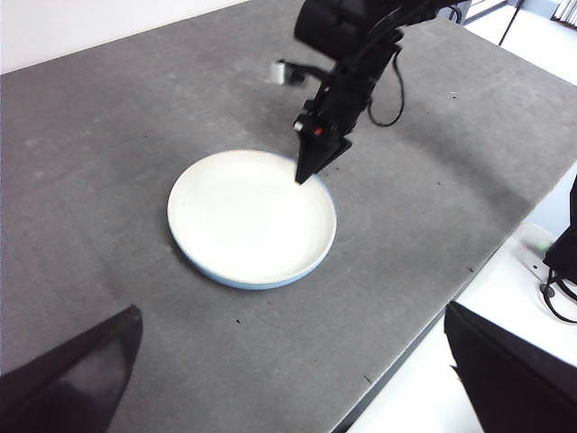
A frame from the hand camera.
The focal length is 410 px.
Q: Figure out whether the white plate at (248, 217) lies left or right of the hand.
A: Left.
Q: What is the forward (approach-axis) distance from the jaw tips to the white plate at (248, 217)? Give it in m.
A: 0.405 m.
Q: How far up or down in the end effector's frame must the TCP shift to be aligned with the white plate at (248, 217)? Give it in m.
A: Down 0.121 m.
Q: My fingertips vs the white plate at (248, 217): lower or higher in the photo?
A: Lower.
